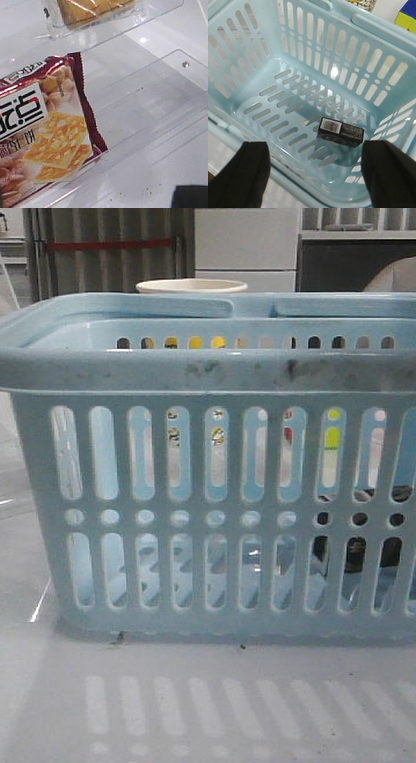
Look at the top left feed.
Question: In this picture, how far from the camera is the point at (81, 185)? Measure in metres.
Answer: 0.421 metres.

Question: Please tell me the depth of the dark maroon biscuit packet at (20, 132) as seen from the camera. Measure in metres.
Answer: 0.353 metres.

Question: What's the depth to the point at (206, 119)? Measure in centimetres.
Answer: 48.8 centimetres.

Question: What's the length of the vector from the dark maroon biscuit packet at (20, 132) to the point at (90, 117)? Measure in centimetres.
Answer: 7.7 centimetres.

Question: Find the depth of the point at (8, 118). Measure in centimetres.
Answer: 34.3 centimetres.

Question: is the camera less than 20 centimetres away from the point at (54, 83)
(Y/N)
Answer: N.

